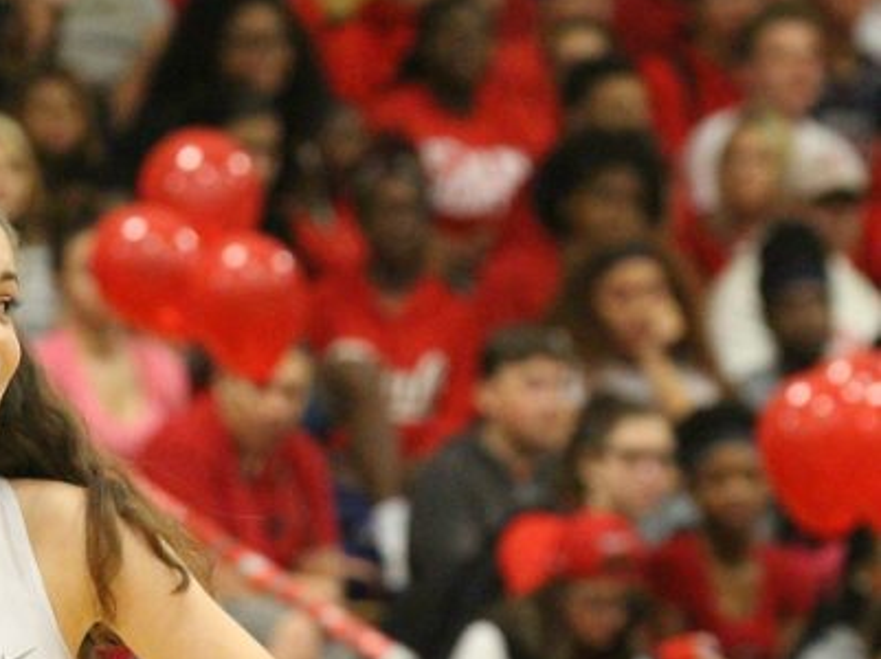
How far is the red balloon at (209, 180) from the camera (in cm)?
1804.7
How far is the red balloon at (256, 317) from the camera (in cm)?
1692.2
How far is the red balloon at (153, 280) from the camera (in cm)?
1710.9
